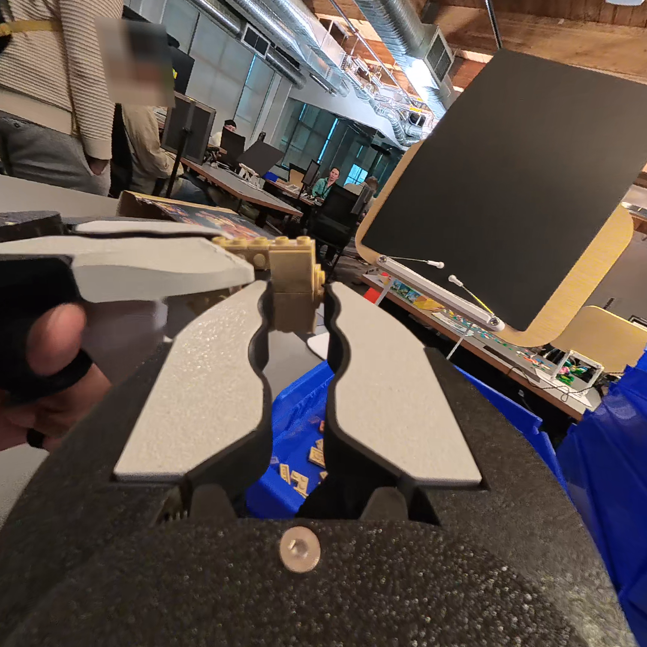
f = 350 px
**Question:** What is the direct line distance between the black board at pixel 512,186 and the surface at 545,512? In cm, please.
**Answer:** around 59.1 centimeters

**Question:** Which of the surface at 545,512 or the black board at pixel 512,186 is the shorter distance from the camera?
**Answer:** the surface at 545,512

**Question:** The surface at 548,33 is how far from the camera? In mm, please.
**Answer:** around 3655 millimeters

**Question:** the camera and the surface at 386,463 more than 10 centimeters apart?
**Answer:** no

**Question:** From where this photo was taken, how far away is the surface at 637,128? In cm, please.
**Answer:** around 52.0 centimeters

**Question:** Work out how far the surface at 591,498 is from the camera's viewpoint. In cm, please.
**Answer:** around 31.3 centimeters

